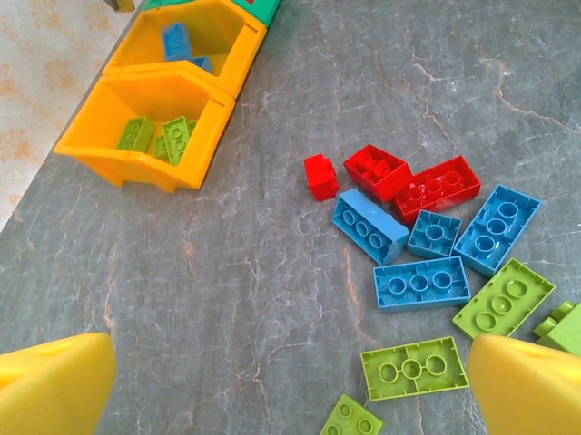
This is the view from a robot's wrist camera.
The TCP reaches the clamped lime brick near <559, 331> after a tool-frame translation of 16.1 cm to the right, 8.1 cm down and 9.5 cm forward.
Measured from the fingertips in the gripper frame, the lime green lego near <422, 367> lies 8.9 cm to the right, 12.3 cm down and 10.4 cm forward.
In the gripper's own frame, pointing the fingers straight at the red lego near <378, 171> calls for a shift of 7.3 cm to the right and 2.3 cm down.
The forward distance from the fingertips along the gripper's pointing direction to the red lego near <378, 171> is 21.9 cm.
